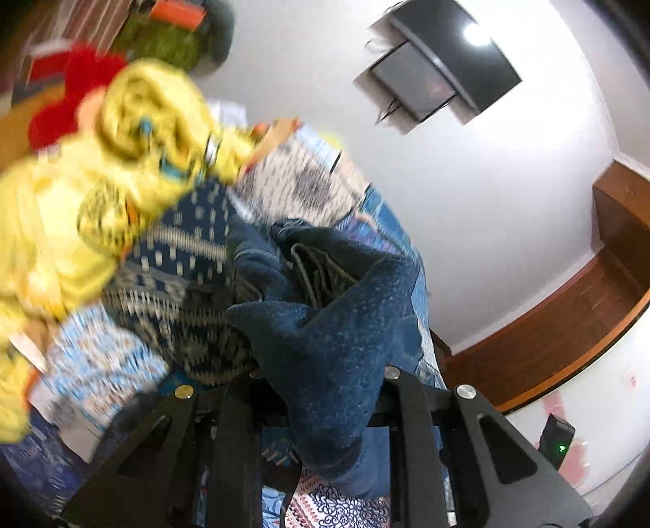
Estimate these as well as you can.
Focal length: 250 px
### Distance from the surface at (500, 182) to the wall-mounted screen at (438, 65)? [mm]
808

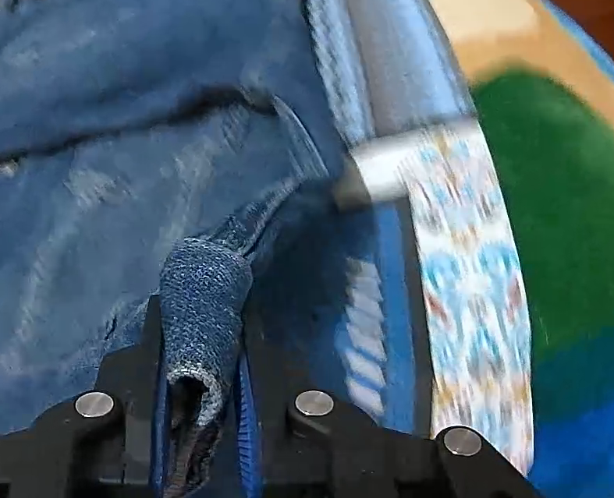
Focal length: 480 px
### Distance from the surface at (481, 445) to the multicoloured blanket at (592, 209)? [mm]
166

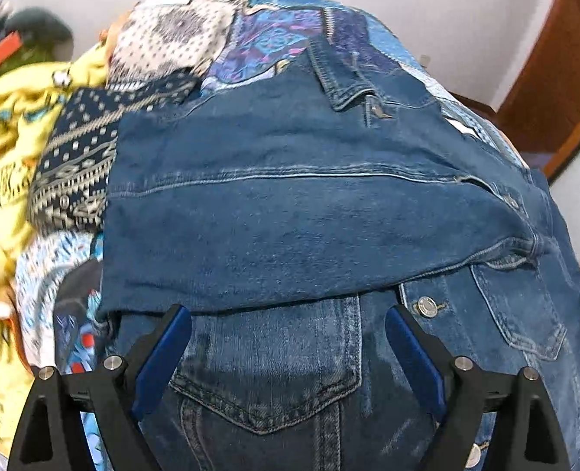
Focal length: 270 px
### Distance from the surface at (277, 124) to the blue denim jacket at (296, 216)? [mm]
100

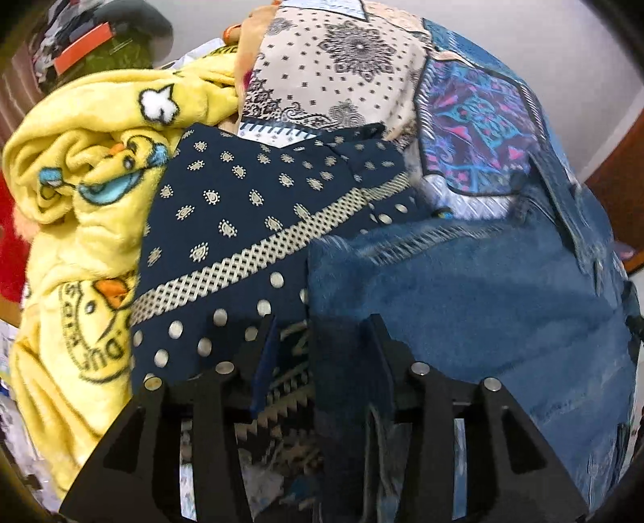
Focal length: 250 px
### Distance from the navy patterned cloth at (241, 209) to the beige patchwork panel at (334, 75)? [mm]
207

